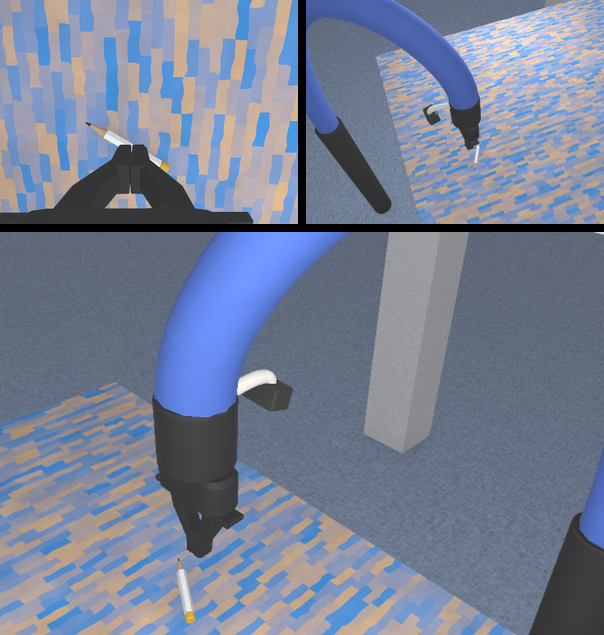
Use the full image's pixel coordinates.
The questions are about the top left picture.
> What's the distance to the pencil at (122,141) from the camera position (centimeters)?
22 cm.
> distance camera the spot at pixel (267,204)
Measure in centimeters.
24 cm.
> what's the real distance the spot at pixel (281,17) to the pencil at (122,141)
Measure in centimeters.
17 cm.
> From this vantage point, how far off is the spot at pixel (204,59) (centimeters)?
20 cm.
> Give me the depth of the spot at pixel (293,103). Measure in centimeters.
21 cm.
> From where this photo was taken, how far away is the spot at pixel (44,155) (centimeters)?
23 cm.
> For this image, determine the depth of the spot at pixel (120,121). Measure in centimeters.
22 cm.
